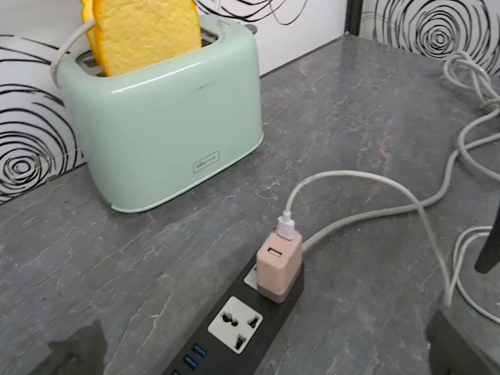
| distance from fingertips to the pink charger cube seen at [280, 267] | 0.18 metres. |
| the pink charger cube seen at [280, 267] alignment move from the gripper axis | 0.01 metres to the right / 0.12 metres down. |
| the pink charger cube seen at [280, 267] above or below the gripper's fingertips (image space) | Above. |
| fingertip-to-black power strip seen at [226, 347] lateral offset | 0.03 metres to the left. |
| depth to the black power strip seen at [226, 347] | 0.27 metres. |
